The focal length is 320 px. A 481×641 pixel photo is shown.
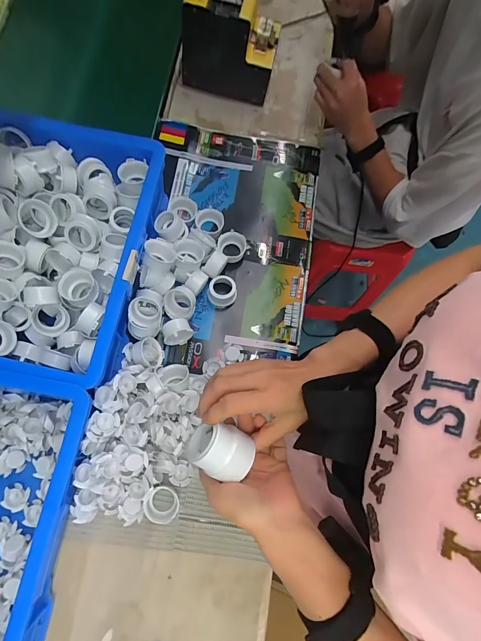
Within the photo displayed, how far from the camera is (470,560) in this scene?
0.471 ft

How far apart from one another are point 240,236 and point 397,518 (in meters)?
0.54

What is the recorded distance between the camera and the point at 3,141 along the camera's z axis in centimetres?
54.1

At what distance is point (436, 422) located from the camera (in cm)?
18.9

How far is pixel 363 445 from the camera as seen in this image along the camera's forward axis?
0.26 metres

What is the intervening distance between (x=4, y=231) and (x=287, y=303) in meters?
0.48

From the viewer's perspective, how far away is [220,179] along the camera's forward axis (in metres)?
0.70

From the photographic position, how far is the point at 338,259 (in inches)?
39.47

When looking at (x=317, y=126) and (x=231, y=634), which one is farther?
(x=317, y=126)

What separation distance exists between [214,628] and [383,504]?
1.451ft

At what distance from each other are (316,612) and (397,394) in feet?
0.64

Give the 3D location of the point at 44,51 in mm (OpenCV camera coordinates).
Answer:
(-730, -962, 1261)

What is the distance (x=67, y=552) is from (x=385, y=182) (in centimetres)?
92.7

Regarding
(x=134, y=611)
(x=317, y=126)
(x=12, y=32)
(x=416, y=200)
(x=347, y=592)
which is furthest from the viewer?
(x=12, y=32)

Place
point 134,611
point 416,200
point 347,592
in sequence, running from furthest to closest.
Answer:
point 416,200
point 134,611
point 347,592

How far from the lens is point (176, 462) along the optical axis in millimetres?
477

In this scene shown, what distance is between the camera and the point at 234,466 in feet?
0.96

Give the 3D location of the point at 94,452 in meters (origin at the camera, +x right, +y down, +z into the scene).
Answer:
(-0.221, 0.202, 0.440)

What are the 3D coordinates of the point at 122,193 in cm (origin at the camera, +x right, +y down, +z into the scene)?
(-20.1, -20.3, 54.9)

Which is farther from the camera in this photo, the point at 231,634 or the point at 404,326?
the point at 231,634

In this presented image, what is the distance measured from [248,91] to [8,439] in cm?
80.9

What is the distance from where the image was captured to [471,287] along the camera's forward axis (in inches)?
8.76

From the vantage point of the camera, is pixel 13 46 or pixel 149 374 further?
pixel 13 46
